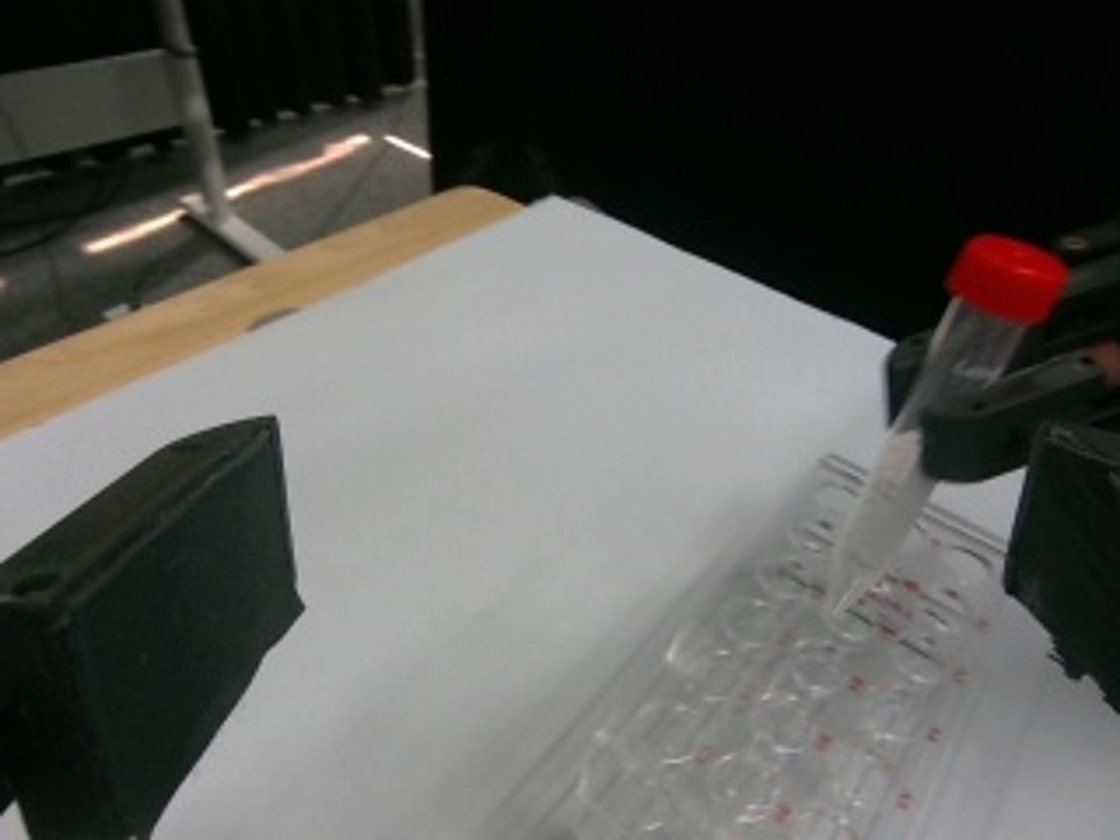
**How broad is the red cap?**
Approx. 0.9 inches

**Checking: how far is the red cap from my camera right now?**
Approx. 6.2 inches

